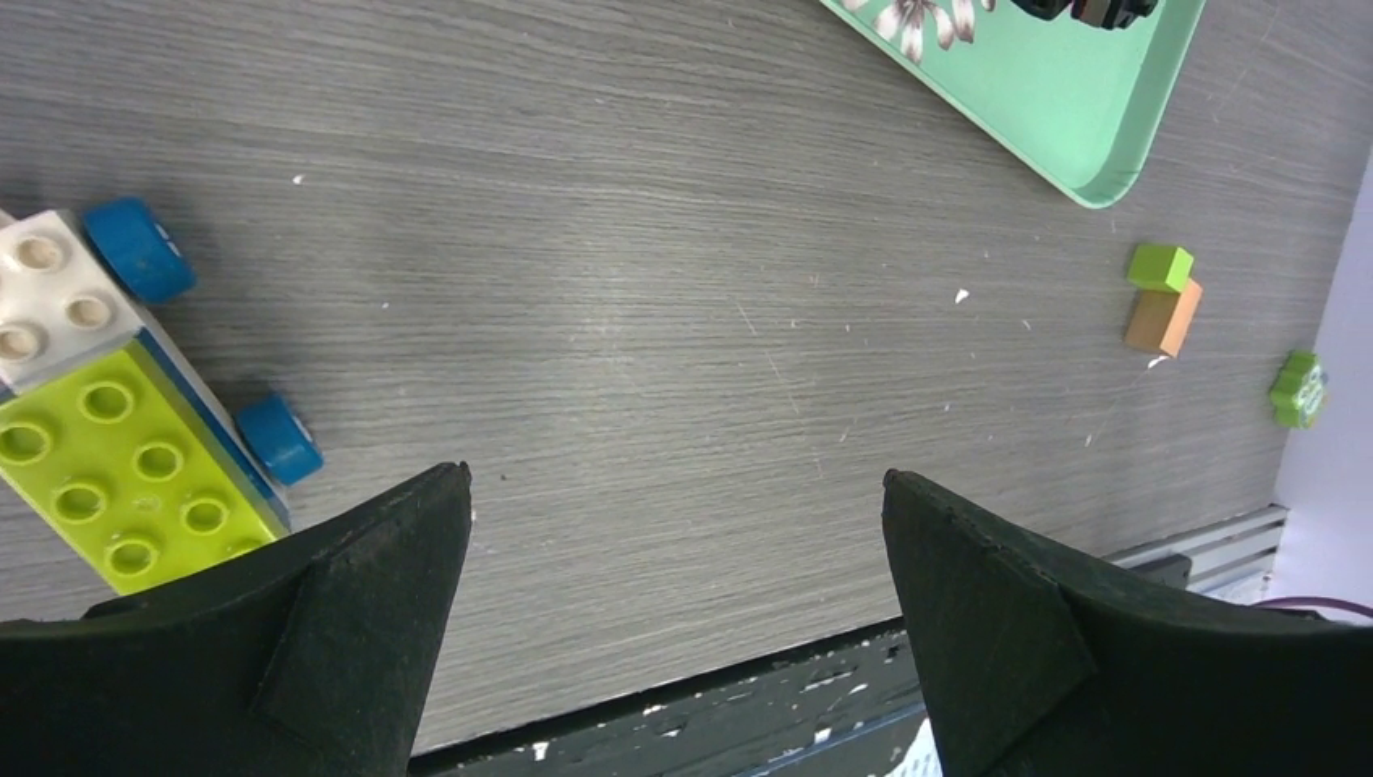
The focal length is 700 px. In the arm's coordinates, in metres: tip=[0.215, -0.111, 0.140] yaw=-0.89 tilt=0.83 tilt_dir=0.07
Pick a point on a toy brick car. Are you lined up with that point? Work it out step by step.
Toy brick car: pixel (149, 478)
Going straight down, the gripper lands at: (492, 374)
Gap right in the picture ≈ -0.097 m
Gap up in the picture ≈ -0.001 m
Picture right, in the arm's axes = (cos(yaw), sin(yaw)) = (cos(-0.89), sin(-0.89)) = (0.629, -0.777)
Picture up, in the arm's axes = (-sin(yaw), cos(yaw)) = (0.777, 0.629)
Move = gap right × picture right + gap up × picture up = -0.097 × (0.629, -0.777) + (-0.001) × (0.777, 0.629) = (-0.062, 0.075) m
Target = tip + move = (0.215, -0.111) + (-0.062, 0.075) = (0.153, -0.036) m
Distance to move = √((-0.062)² + 0.075²) = 0.097 m
Lined up (within 0.02 m)? 0.097 ≥ 0.02, so no
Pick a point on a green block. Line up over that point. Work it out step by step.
Green block: pixel (1160, 266)
Going straight down, the gripper lands at: (492, 374)
Gap right in the picture ≈ 0.421 m
Gap up in the picture ≈ 0.029 m
Picture right, in the arm's axes = (cos(yaw), sin(yaw)) = (cos(-0.89), sin(-0.89)) = (0.629, -0.777)
Picture up, in the arm's axes = (-sin(yaw), cos(yaw)) = (0.777, 0.629)
Move = gap right × picture right + gap up × picture up = 0.421 × (0.629, -0.777) + 0.029 × (0.777, 0.629) = (0.287, -0.309) m
Target = tip + move = (0.215, -0.111) + (0.287, -0.309) = (0.502, -0.420) m
Distance to move = √(0.287² + (-0.309)²) = 0.422 m
Already lined up (within 0.02 m)? 0.422 ≥ 0.02, so no
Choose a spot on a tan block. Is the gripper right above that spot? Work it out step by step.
Tan block: pixel (1164, 311)
Going straight down, the gripper lands at: (492, 374)
Gap right in the picture ≈ 0.437 m
Gap up in the picture ≈ -0.001 m
Picture right, in the arm's axes = (cos(yaw), sin(yaw)) = (cos(-0.89), sin(-0.89)) = (0.629, -0.777)
Picture up, in the arm's axes = (-sin(yaw), cos(yaw)) = (0.777, 0.629)
Move = gap right × picture right + gap up × picture up = 0.437 × (0.629, -0.777) + (-0.001) × (0.777, 0.629) = (0.274, -0.340) m
Target = tip + move = (0.215, -0.111) + (0.274, -0.340) = (0.489, -0.451) m
Distance to move = √(0.274² + (-0.340)²) = 0.437 m
Lined up (within 0.02 m)? 0.437 ≥ 0.02, so no
